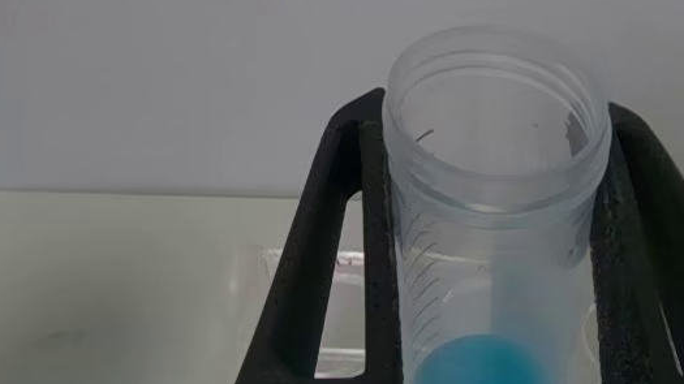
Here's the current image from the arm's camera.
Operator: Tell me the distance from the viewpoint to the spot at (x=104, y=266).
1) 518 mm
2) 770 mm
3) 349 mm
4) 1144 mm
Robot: 3
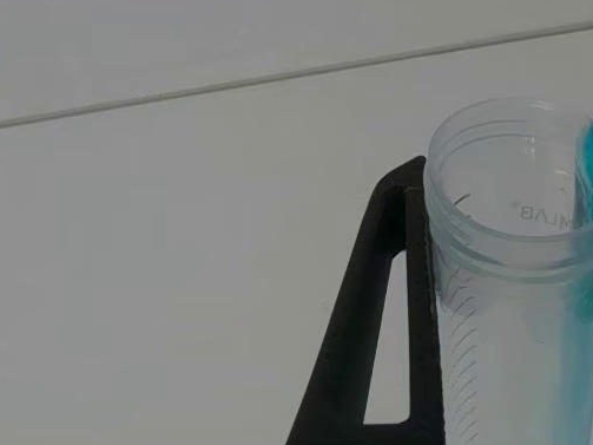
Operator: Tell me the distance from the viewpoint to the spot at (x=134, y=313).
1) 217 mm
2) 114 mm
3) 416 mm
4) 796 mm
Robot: 3
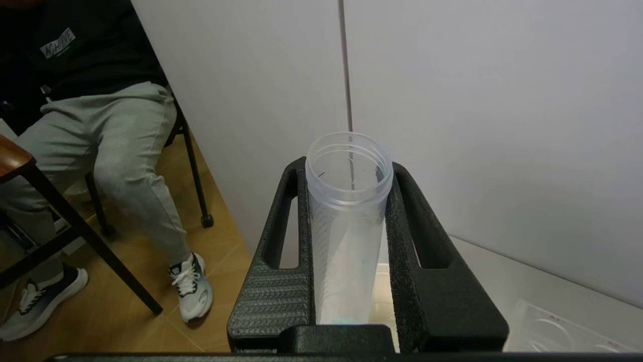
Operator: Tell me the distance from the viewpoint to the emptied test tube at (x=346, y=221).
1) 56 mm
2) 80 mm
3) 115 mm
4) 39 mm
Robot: 3
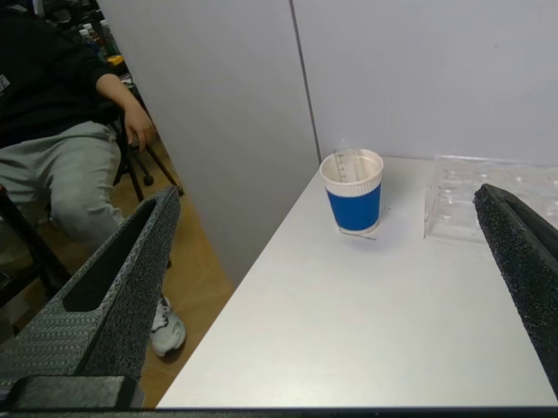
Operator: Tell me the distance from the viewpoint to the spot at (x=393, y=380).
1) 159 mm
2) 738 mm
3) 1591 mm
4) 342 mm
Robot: 4
